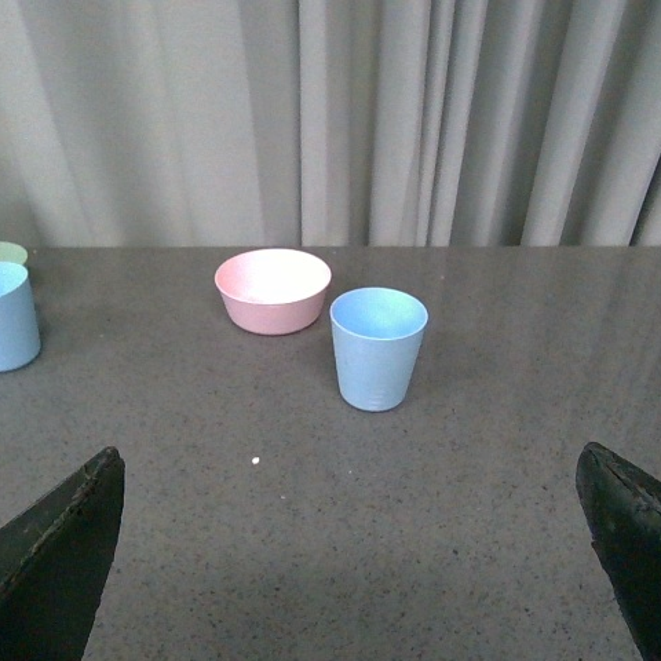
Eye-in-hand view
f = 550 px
What width must the gripper clear to close on the cup at pixel x=378, y=322?

Approx. 6.5cm

